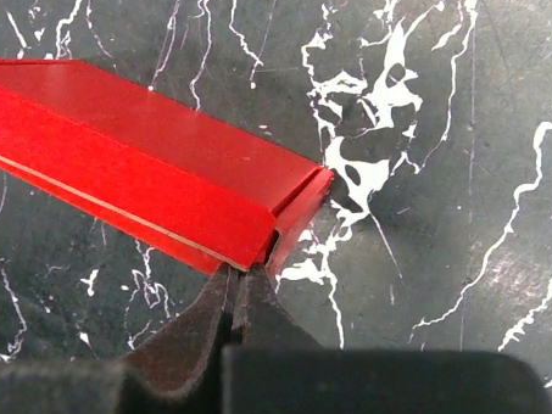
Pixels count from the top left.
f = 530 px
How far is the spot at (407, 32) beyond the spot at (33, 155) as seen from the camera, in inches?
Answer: 2.0 inches
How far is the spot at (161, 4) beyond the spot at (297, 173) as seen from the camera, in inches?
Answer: 1.1 inches
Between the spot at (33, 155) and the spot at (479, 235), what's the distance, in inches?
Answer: 6.5 inches
